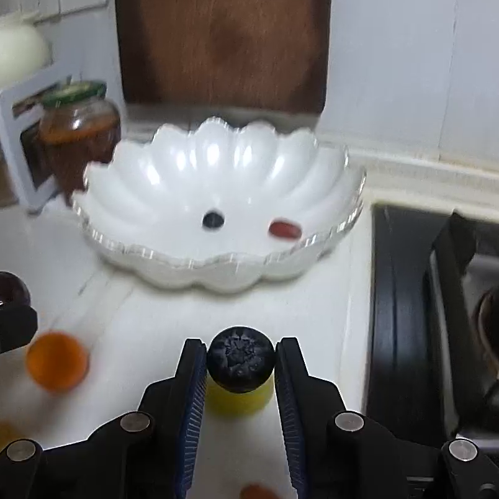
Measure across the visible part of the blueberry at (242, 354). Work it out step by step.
Physical size ≈ 2.1 cm
Opposite edges: (225, 389), (255, 330)
Size in pixels = √((255 - 225)² + (389 - 330)²) = 66 px
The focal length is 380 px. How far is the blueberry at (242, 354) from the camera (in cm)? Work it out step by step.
Distance from the camera = focal length × physical size / size in pixels = 380 × 2.1 / 66 = 12.1 cm
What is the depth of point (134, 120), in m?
0.529
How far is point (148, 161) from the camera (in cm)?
44.1
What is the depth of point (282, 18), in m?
0.363
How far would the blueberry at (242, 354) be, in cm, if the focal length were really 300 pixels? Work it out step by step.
Distance from the camera = focal length × physical size / size in pixels = 300 × 2.1 / 66 = 9.5 cm
